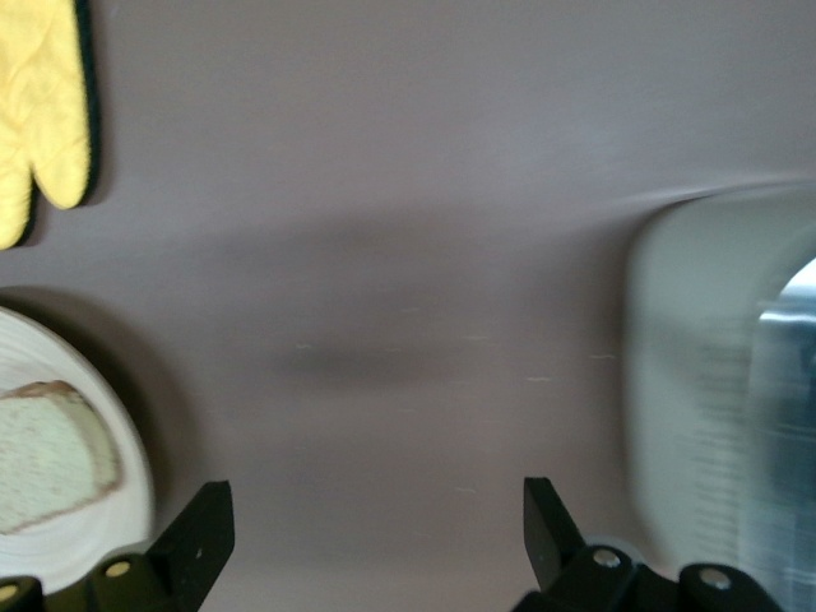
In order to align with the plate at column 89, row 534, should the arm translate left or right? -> Confirmed: left.
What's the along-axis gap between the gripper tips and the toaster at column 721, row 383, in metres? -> 0.045 metres along the approach axis.
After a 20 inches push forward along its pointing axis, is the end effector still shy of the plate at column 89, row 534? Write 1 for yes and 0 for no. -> 0
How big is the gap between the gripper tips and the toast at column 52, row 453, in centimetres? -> About 38.5 centimetres from the toast at column 52, row 453.
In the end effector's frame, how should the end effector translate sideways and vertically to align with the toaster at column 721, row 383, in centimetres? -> Move the gripper 14.2 centimetres right and 2.3 centimetres up.
